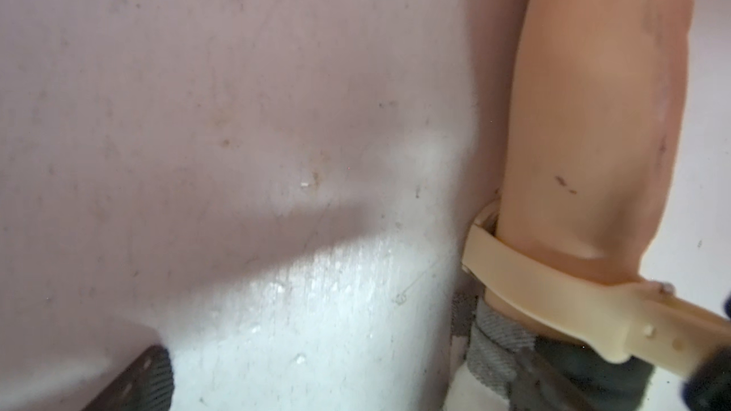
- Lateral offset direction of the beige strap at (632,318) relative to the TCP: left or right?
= right
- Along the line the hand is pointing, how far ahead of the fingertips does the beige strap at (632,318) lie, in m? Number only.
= 0.012
